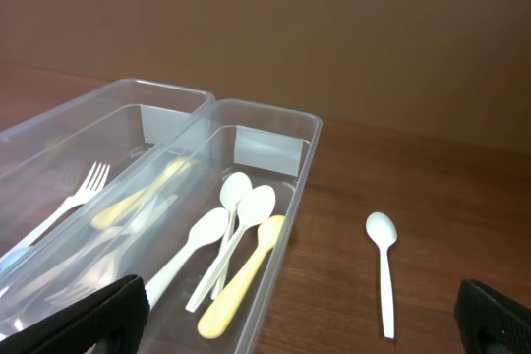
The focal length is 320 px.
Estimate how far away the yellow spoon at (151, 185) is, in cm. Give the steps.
Real size ≈ 12.7 cm
Endpoints: (95, 227), (190, 158)
Size in the image = √((190 - 95)² + (227 - 158)²) = 117 px
Depth = focal length · real size / size in the image = 320 · 12.7 / 117 = 34.7 cm
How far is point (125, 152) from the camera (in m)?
0.44
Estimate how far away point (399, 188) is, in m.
0.46
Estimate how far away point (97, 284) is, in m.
0.27
